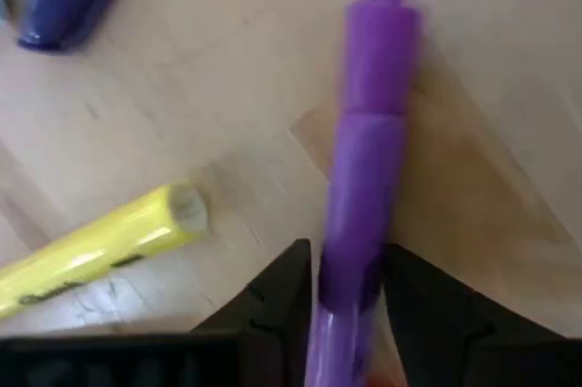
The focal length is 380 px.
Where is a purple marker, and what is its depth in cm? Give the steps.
Pixel: (363, 155)
Edges: (330, 187), (392, 194)
Size in pixels = sqrt((392 - 330)**2 + (194 - 187)**2) = 62 px
Real size ~ 1.6 cm
Depth = focal length * real size / size in pixels = 380 * 1.6 / 62 = 9.8 cm
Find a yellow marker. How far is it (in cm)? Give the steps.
Pixel: (70, 265)
Edges: (59, 238), (79, 285)
Size in pixels = sqrt((79 - 59)**2 + (285 - 238)**2) = 51 px
Real size ~ 1.7 cm
Depth = focal length * real size / size in pixels = 380 * 1.7 / 51 = 12.7 cm
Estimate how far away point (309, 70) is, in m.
0.10
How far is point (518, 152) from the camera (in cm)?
9.5
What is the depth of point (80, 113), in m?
0.12
